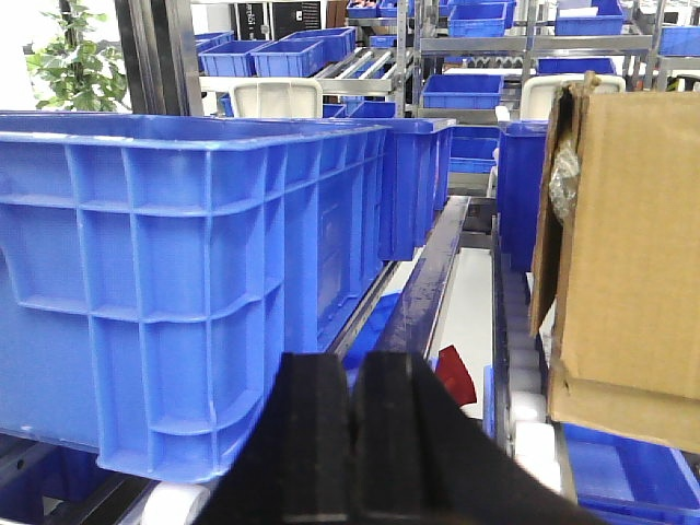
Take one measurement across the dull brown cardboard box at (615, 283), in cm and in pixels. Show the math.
Actual size ≈ 18.8 cm
Edges: (615, 93), (615, 433)
Size in the image = 433 - 93 = 340 px
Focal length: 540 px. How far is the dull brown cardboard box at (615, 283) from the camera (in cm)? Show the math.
Depth = focal length * actual size / size in the image = 540 * 18.8 / 340 = 29.9 cm
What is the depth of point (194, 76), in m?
0.94
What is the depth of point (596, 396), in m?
0.31
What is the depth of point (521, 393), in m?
0.36
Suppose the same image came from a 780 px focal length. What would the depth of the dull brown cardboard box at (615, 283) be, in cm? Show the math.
Depth = focal length * actual size / size in the image = 780 * 18.8 / 340 = 43.1 cm
